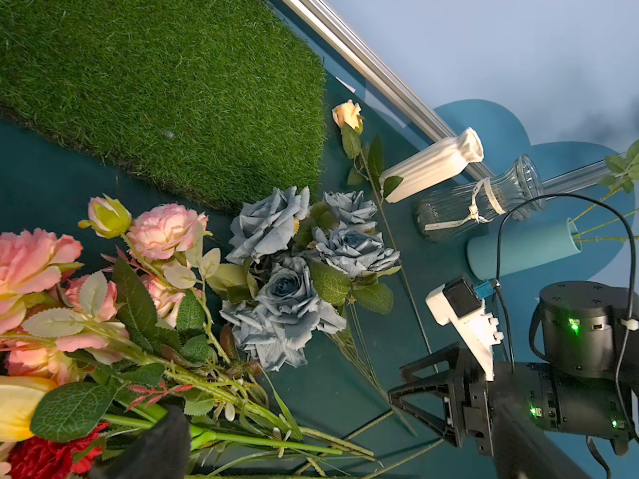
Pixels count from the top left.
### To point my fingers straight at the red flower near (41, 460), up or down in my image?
down

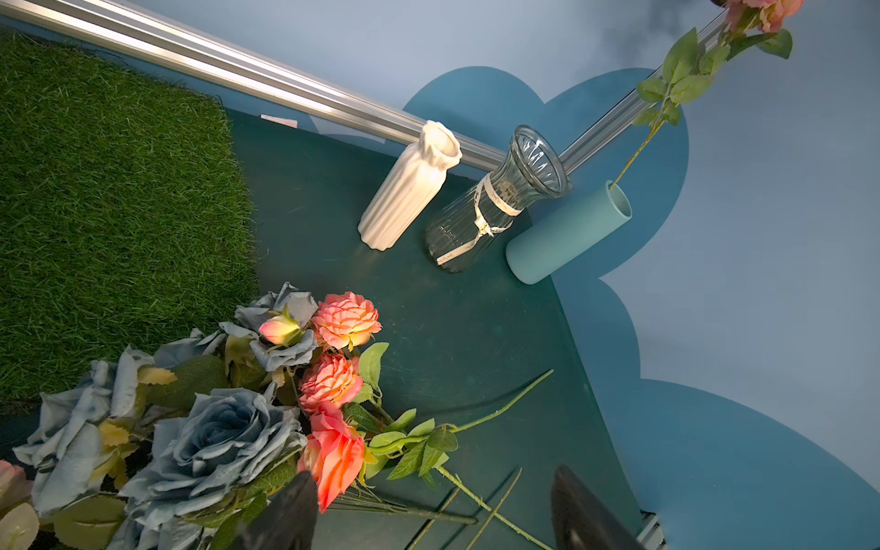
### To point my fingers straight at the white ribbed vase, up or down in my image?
up

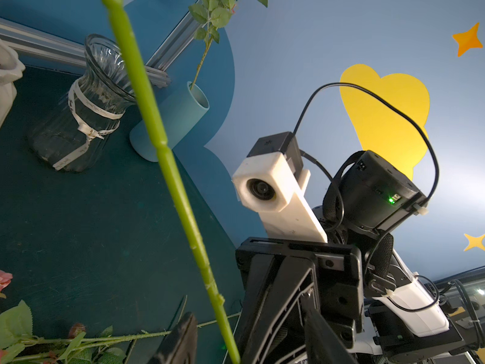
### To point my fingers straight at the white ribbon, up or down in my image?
up

